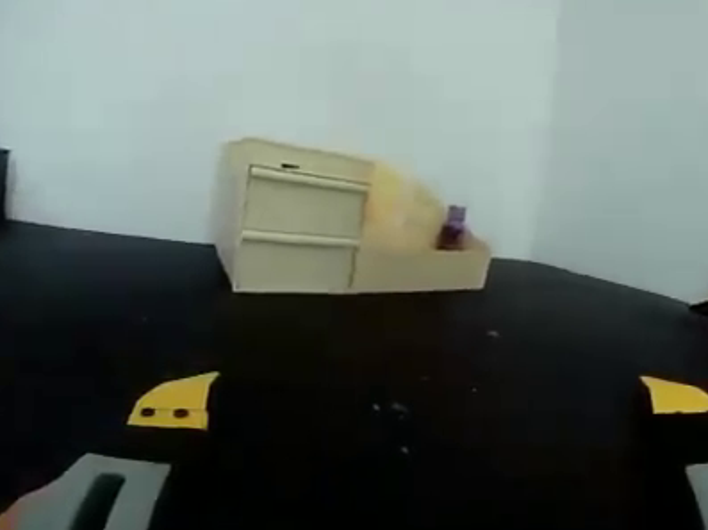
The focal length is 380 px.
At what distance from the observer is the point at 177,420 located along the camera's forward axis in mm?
90

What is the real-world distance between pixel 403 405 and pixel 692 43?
86.8 centimetres

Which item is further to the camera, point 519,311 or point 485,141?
point 485,141

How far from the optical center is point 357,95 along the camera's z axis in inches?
22.61

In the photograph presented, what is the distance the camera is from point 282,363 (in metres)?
0.24

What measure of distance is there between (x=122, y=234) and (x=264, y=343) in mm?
355

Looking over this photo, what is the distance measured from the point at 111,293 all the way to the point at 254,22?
0.42 metres

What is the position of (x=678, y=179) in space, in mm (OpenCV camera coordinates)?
(632, -150, 525)

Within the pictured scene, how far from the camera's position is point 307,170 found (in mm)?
360

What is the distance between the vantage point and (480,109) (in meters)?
0.69

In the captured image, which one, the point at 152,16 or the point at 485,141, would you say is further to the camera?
the point at 485,141

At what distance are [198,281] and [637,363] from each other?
1.428 feet

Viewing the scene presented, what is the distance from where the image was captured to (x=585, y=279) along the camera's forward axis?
2.240ft

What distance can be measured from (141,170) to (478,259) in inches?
19.33

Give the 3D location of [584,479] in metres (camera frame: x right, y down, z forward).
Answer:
(0.103, 0.109, 0.136)

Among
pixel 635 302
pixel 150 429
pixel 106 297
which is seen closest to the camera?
pixel 150 429

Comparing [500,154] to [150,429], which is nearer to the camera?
[150,429]

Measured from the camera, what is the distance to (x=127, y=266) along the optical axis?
35.4cm

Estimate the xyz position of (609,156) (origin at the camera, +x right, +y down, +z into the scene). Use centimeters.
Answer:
(55.5, -22.9, 66.6)

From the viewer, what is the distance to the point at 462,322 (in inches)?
14.59

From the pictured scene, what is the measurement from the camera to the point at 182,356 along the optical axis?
0.719ft

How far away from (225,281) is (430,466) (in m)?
0.29

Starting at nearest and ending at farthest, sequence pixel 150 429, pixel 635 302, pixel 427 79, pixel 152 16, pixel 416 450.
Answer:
pixel 150 429 < pixel 416 450 < pixel 152 16 < pixel 635 302 < pixel 427 79
